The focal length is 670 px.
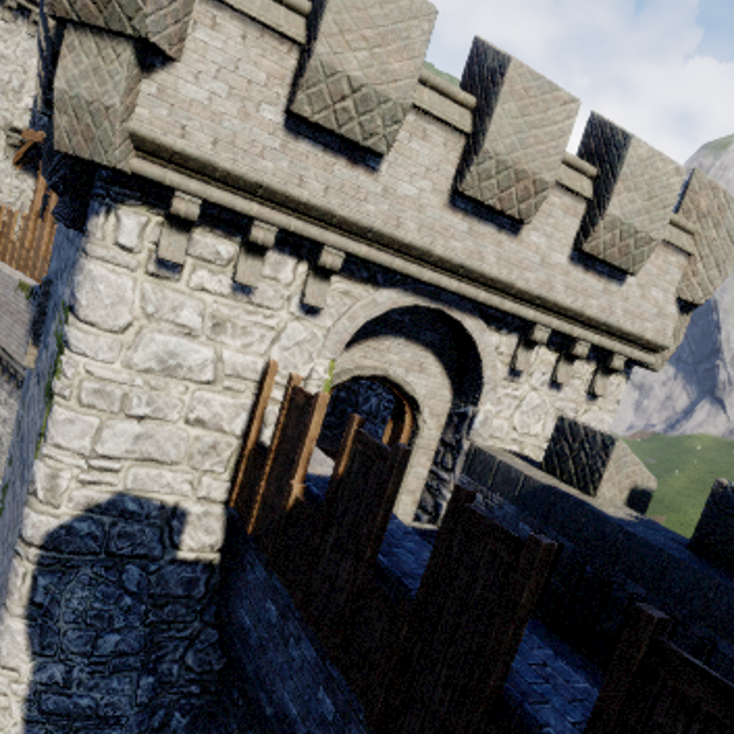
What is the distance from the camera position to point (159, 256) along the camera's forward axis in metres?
8.70

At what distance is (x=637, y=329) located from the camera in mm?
11979

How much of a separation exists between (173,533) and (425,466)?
15.3 feet

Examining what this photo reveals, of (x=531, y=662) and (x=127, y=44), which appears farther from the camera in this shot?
(x=127, y=44)

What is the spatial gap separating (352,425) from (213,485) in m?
3.76

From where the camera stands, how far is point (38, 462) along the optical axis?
903 centimetres

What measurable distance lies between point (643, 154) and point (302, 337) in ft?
19.7

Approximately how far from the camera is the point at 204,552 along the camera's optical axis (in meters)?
9.92

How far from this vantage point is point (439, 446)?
12120 millimetres

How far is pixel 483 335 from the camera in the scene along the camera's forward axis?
11.1 m

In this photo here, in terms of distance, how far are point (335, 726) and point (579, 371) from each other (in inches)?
321

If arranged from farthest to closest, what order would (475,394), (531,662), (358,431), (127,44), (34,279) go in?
(34,279)
(475,394)
(127,44)
(358,431)
(531,662)

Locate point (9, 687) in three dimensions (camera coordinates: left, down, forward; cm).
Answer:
(497, 449, 913)

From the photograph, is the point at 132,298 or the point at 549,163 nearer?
the point at 132,298

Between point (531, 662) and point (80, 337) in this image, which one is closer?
point (531, 662)

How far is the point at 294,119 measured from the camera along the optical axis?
8772mm

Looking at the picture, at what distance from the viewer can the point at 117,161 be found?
7996 mm

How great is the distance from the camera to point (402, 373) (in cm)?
1156

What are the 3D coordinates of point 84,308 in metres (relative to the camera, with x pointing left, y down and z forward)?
(3.52, -0.68, 8.74)

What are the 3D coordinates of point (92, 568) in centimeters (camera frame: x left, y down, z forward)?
(380, 284, 924)

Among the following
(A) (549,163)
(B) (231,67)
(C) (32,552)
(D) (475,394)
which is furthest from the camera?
(D) (475,394)

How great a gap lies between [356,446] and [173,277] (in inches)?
149

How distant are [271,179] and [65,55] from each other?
97.9 inches
